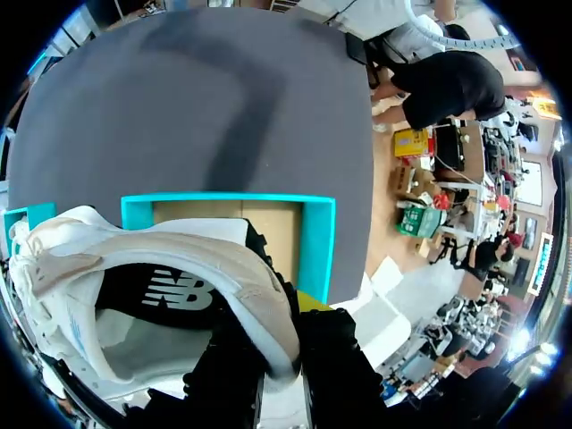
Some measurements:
Measured in 3D, the distance from the table at pixel (179, 97) to the spot at pixel (372, 300) is 141.3 cm.
Of the two, the spot at pixel (372, 300) and the table at pixel (179, 97), the farther is the spot at pixel (372, 300).
The spot at pixel (401, 213) is at a depth of 162.3 cm.
